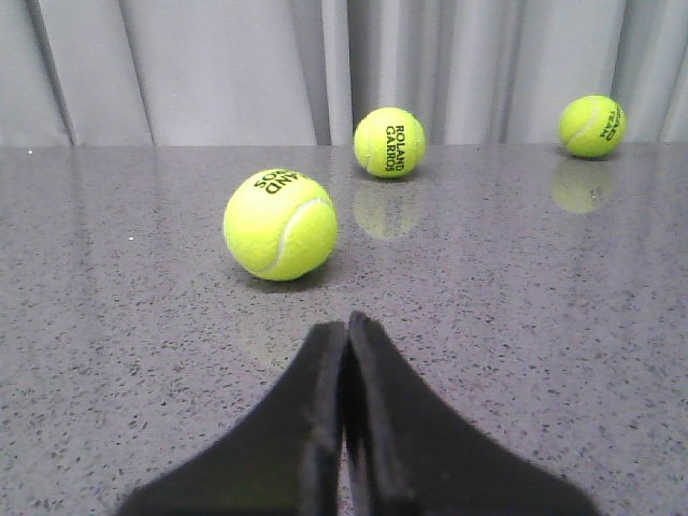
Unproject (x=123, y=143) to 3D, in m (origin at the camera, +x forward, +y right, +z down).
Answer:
(0.632, -0.264, -0.108)

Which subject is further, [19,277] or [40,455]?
[19,277]

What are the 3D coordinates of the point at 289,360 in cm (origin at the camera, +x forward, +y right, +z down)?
(25.1, -2.6, 6.0)

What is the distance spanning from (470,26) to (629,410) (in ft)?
1.56

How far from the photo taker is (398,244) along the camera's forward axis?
373 millimetres

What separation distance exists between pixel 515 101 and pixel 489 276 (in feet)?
1.27

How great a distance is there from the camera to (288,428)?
0.07m

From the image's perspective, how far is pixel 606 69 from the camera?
612 mm

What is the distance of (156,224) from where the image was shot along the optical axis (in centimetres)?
41.0

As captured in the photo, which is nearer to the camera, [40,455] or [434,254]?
[40,455]

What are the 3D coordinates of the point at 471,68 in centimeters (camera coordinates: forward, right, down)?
(60.7, 14.5, -19.0)

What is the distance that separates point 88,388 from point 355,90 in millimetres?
478

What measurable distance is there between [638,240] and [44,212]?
457 mm

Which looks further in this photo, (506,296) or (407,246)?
(407,246)

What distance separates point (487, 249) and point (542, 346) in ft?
0.37

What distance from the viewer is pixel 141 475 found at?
0.19m

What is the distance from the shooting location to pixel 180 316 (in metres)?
0.29

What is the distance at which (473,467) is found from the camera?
0.208 ft

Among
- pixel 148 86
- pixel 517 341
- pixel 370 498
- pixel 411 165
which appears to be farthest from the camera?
pixel 148 86

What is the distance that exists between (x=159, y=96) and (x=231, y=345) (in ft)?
1.46

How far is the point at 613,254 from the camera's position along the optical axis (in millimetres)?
356

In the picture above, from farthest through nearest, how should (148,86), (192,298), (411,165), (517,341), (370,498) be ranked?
(148,86) > (411,165) > (192,298) > (517,341) > (370,498)

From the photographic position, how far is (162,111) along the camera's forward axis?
2.049ft
